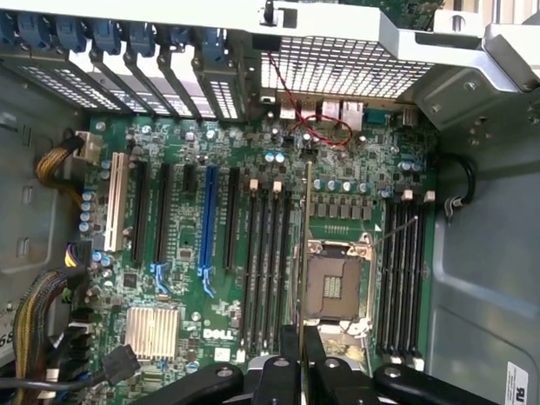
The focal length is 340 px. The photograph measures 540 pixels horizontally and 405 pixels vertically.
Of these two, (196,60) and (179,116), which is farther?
(179,116)

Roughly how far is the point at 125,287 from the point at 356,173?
237 mm

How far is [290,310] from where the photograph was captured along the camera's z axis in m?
0.31

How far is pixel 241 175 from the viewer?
31.6cm

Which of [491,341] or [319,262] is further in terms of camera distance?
[319,262]

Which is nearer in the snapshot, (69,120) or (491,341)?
(491,341)

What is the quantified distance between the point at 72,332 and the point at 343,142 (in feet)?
0.95

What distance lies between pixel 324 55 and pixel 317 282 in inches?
7.56

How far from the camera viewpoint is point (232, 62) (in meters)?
0.21

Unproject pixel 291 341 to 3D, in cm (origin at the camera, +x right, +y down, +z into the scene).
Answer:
(0.8, 4.9, 11.9)

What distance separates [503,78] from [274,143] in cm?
18.2

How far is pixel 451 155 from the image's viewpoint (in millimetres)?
290

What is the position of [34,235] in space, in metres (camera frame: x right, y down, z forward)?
(-0.180, 0.025, 0.260)

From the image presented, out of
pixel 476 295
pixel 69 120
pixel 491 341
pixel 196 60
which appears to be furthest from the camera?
pixel 69 120

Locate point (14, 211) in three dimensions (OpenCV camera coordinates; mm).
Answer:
(-179, 6, 238)

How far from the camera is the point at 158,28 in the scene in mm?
194

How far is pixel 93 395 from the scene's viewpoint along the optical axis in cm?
30.5

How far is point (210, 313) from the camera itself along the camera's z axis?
31.1 cm

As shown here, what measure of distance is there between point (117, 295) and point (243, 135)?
18.7cm

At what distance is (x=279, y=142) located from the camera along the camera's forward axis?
1.044 feet

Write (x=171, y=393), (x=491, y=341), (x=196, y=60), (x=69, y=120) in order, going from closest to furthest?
1. (x=171, y=393)
2. (x=196, y=60)
3. (x=491, y=341)
4. (x=69, y=120)

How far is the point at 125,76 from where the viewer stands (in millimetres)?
229

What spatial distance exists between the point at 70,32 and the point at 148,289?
8.34 inches
